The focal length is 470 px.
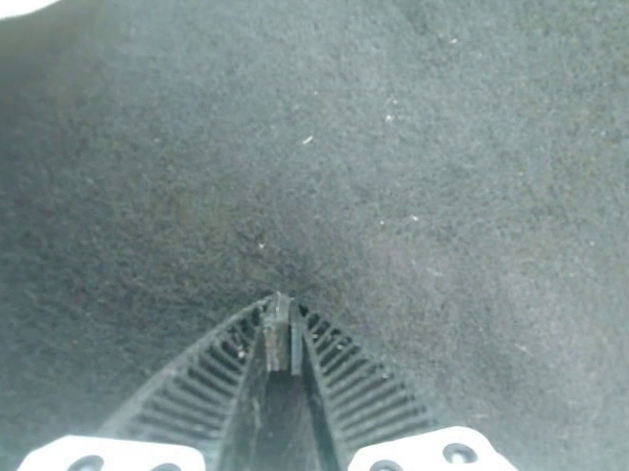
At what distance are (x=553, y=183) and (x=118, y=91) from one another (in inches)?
4.85

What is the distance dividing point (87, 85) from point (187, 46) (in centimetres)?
2.9

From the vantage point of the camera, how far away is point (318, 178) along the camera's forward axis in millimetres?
131

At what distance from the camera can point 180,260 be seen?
0.431 ft

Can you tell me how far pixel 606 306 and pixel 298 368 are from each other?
0.089m

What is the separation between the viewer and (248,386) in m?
0.103

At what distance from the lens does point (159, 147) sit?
13.2cm

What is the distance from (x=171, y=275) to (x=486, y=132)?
3.79 inches

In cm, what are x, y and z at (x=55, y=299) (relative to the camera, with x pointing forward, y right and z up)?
(13.1, -7.1, -1.7)

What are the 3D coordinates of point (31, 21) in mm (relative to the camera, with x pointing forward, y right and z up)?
(129, -76, 58)

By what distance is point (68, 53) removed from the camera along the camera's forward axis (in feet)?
0.428

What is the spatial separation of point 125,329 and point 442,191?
0.096 metres

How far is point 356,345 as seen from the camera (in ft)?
0.364

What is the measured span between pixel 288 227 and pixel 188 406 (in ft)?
0.182

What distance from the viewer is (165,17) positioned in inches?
5.13

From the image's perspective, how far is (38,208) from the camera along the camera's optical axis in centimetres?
13.2

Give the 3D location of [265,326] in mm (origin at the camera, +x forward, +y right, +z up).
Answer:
(121, -12, -23)

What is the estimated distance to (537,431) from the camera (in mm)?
131
